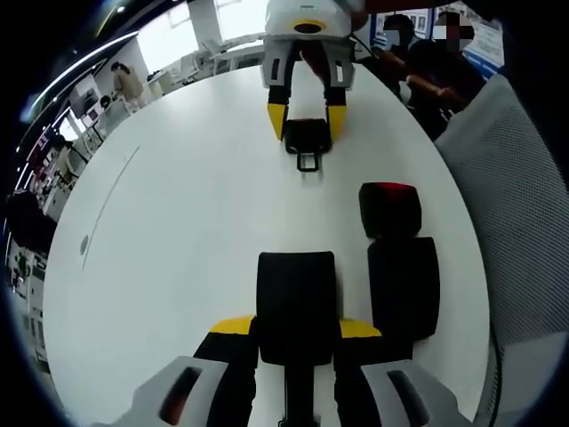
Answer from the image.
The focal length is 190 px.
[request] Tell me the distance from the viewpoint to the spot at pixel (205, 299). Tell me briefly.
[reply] From the lens, the spot at pixel (205, 299) is about 5.6 in away.
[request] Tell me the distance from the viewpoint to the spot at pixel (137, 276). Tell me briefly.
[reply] From the lens, the spot at pixel (137, 276) is about 6.1 in away.
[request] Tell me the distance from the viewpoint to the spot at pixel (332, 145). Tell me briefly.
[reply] From the lens, the spot at pixel (332, 145) is about 8.4 in away.
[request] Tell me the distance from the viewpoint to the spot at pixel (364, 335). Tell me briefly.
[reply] From the lens, the spot at pixel (364, 335) is about 3.0 in away.
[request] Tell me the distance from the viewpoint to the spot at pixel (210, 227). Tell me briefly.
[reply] From the lens, the spot at pixel (210, 227) is about 6.8 in away.
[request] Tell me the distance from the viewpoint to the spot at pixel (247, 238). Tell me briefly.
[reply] From the lens, the spot at pixel (247, 238) is about 6.5 in away.
